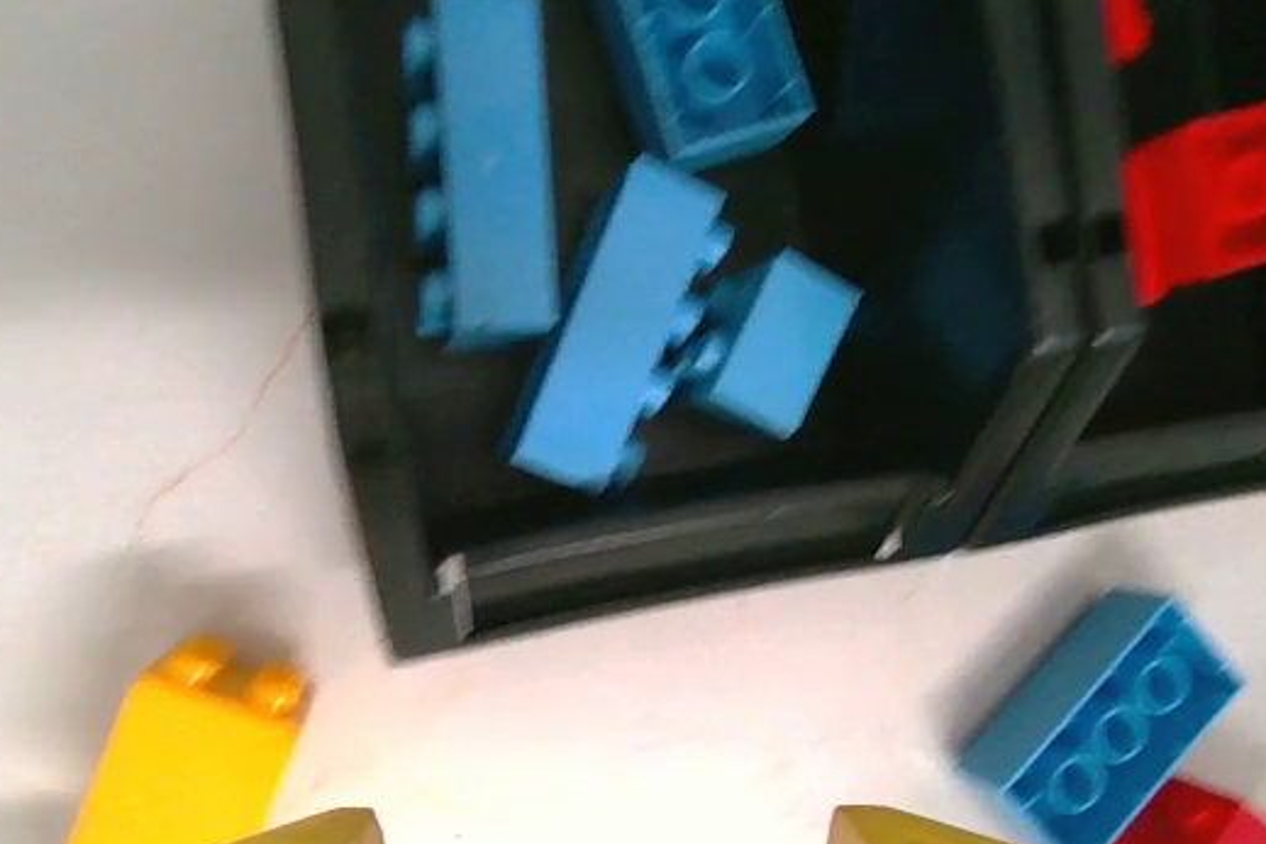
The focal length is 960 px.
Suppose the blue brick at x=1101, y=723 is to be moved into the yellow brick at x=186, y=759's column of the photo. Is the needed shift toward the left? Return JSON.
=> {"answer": "yes"}
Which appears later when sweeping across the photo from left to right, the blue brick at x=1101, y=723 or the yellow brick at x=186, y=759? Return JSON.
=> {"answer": "the blue brick"}
